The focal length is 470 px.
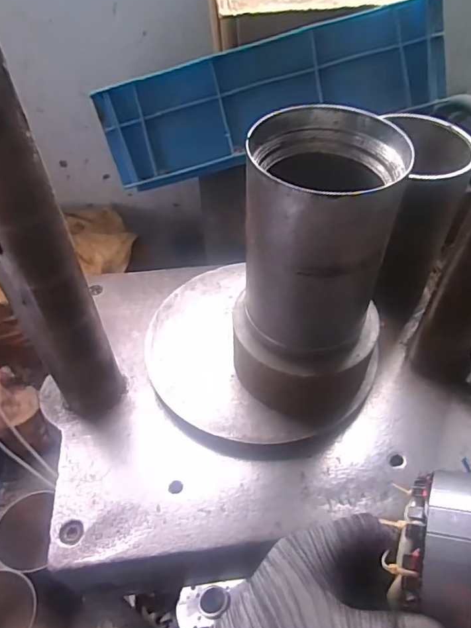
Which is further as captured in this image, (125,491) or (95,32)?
(95,32)

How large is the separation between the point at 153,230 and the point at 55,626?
2.581 ft

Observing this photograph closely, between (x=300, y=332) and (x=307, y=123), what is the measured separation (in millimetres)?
170

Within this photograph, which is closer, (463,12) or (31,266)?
(31,266)

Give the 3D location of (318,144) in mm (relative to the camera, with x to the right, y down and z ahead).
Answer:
(69, -136, 405)

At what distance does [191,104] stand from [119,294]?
10.04 inches

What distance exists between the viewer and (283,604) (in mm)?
232

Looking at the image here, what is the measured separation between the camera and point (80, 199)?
3.363 feet

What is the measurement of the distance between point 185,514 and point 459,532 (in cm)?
26.7

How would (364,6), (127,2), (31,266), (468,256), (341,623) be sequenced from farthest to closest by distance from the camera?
(127,2) > (364,6) > (468,256) > (31,266) > (341,623)

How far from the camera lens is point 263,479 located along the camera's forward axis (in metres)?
0.45

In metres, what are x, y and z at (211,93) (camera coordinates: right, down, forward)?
(-0.028, -0.267, 0.624)

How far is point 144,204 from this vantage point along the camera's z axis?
106.4cm

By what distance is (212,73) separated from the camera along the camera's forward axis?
613 mm

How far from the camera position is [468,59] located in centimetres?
94.8

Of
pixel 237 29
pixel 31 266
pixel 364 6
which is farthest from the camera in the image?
pixel 237 29

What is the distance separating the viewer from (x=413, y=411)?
1.653ft

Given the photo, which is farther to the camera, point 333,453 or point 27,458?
point 27,458

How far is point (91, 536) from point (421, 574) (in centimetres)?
30.5

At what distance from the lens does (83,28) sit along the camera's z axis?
82.9 centimetres

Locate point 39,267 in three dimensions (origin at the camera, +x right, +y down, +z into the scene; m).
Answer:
(-0.147, -0.032, 0.369)

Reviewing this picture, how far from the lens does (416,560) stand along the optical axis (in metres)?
0.24

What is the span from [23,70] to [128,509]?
2.515 ft
